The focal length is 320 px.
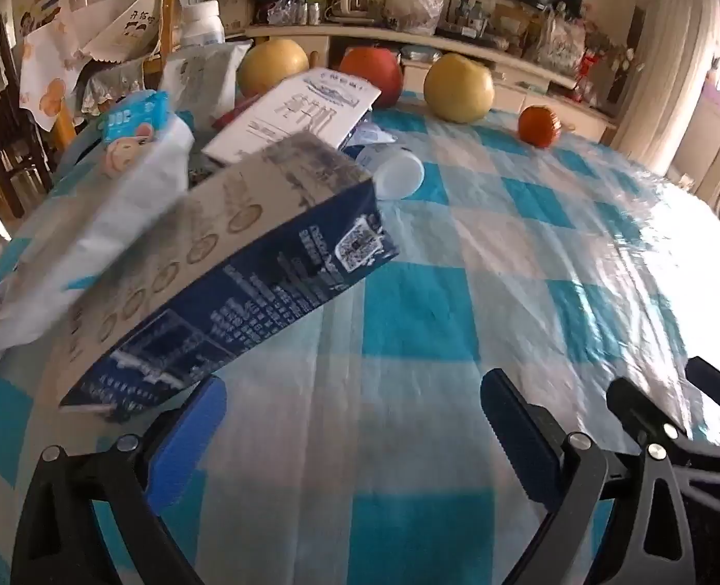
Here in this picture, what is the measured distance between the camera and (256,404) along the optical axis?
0.359ft

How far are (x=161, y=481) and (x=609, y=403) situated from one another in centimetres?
15.0

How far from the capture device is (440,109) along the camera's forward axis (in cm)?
26.2

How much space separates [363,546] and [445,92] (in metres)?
0.335

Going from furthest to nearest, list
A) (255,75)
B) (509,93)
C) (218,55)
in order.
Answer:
(509,93), (255,75), (218,55)

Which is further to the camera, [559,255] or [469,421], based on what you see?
[559,255]

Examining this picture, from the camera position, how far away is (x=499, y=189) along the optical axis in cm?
17.9

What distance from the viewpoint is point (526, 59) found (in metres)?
0.943

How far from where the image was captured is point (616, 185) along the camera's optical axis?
0.198 m

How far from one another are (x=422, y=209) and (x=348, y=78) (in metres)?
0.088

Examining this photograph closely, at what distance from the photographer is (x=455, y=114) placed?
0.258m

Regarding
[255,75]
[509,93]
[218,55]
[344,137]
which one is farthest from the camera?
[509,93]

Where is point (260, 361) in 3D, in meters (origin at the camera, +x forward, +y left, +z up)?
(0.119, 0.039, -0.027)

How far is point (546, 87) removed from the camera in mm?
1002

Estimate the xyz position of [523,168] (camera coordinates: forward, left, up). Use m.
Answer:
(0.197, -0.120, 0.090)

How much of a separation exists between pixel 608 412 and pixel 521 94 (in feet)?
4.780

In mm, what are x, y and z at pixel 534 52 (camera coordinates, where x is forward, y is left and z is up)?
(908, -760, 1022)

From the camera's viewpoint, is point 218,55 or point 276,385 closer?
point 276,385

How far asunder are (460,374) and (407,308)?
0.117 feet

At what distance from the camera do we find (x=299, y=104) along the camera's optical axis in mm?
130

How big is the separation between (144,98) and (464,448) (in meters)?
0.320

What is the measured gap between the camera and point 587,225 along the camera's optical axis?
166 mm

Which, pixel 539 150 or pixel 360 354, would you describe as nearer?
pixel 360 354
